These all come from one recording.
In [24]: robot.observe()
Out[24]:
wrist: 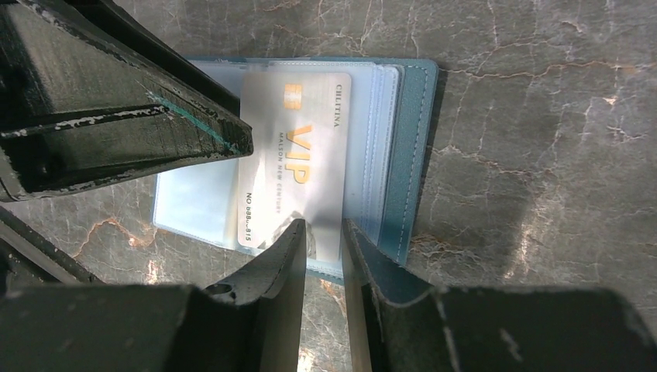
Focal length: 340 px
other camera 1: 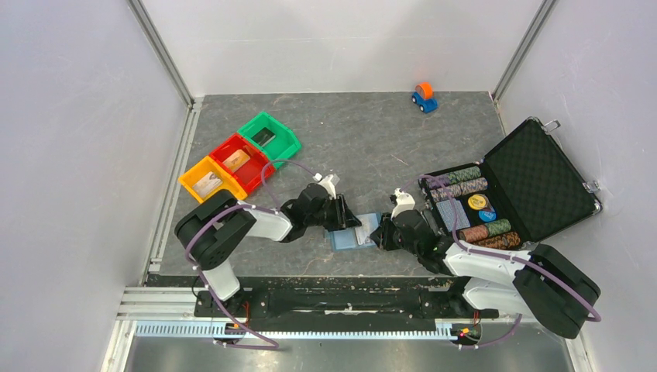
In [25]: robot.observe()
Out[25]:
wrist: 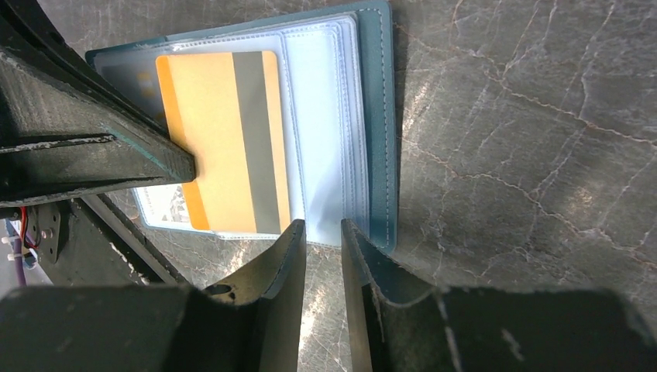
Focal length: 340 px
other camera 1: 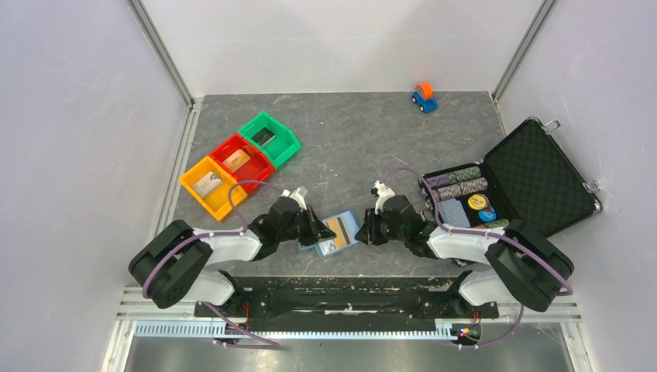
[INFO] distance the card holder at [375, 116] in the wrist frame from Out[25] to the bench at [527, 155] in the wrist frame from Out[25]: 2.3 inches.
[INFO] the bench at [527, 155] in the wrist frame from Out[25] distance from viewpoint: 4.6 inches.
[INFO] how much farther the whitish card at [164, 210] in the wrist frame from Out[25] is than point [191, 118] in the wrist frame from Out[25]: 1.6 inches.
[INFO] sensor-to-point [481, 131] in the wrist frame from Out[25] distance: 4.9 inches.
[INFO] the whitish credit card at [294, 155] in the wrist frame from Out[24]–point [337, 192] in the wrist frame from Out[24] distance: 1.0 inches.
